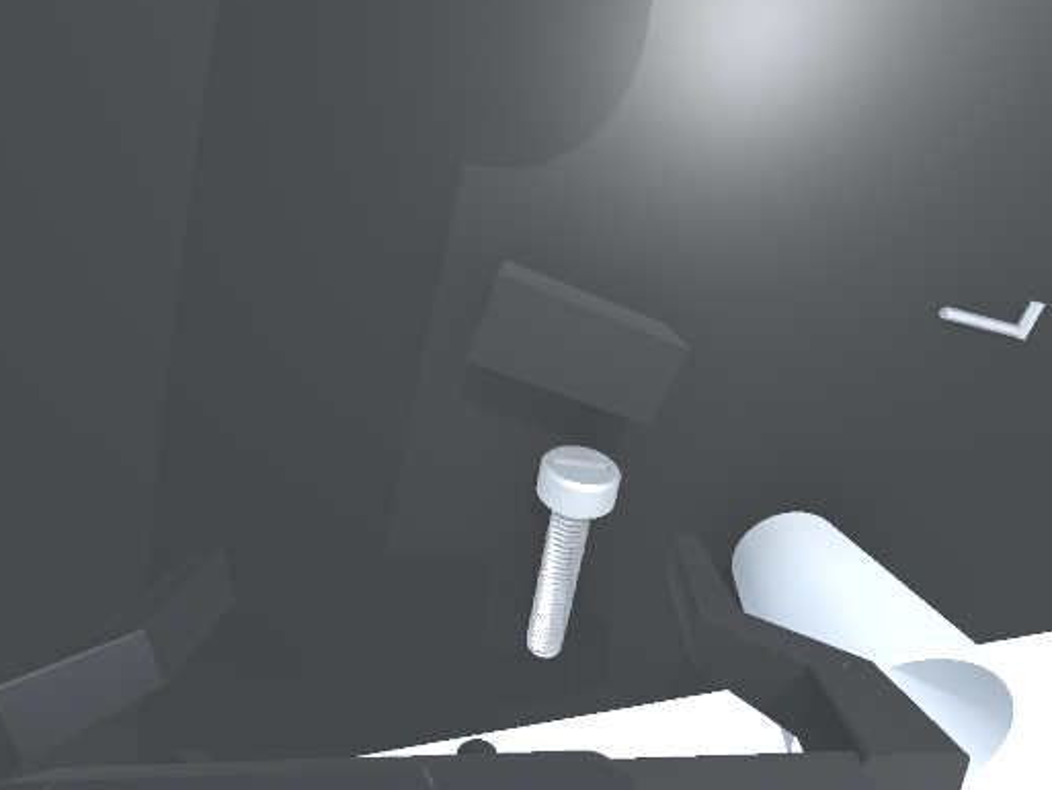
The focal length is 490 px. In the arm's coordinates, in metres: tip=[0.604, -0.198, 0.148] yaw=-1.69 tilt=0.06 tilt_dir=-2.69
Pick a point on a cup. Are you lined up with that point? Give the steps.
Cup: at (878, 626)
Going straight down, the gripper lands at: (484, 421)
Offset right in the image ≈ 0.122 m
Offset up in the image ≈ -0.042 m
Image right, in the arm's axes = (cos(yaw), sin(yaw)) = (cos(-1.69), sin(-1.69)) = (-0.119, -0.993)
Image up, in the arm's axes = (-sin(yaw), cos(yaw)) = (0.993, -0.119)
Move = offset right × image right + offset up × image up = 0.122 × (-0.119, -0.993) + (-0.042) × (0.993, -0.119) = (-0.056, -0.116) m
New position = tip + move = (0.604, -0.198) + (-0.056, -0.116) = (0.548, -0.314) m
Distance to move = √((-0.056)² + (-0.116)²) = 0.129 m
Lined up (within 0.02 m)? 0.129 ≥ 0.02, so no
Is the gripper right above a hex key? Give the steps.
Hex key: at (993, 323)
Going straight down, the gripper lands at: (484, 421)
Offset right in the image ≈ 0.193 m
Offset up in the image ≈ 0.034 m
Image right, in the arm's axes = (cos(yaw), sin(yaw)) = (cos(-1.69), sin(-1.69)) = (-0.119, -0.993)
Image up, in the arm's axes = (-sin(yaw), cos(yaw)) = (0.993, -0.119)
Move = offset right × image right + offset up × image up = 0.193 × (-0.119, -0.993) + 0.034 × (0.993, -0.119) = (0.011, -0.196) m
New position = tip + move = (0.604, -0.198) + (0.011, -0.196) = (0.615, -0.394) m
Distance to move = √(0.011² + (-0.196)²) = 0.196 m
Lined up (within 0.02 m)? 0.196 ≥ 0.02, so no
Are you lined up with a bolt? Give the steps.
Bolt: at (571, 493)
Going straight down, the gripper lands at: (484, 421)
Offset right in the image ≈ 0.032 m
Offset up in the image ≈ -0.014 m
Image right, in the arm's axes = (cos(yaw), sin(yaw)) = (cos(-1.69), sin(-1.69)) = (-0.119, -0.993)
Image up, in the arm's axes = (-sin(yaw), cos(yaw)) = (0.993, -0.119)
Move = offset right × image right + offset up × image up = 0.032 × (-0.119, -0.993) + (-0.014) × (0.993, -0.119) = (-0.018, -0.030) m
New position = tip + move = (0.604, -0.198) + (-0.018, -0.030) = (0.586, -0.228) m
Distance to move = √((-0.018)² + (-0.030)²) = 0.035 m
Lined up (within 0.02 m)? 0.035 ≥ 0.02, so no
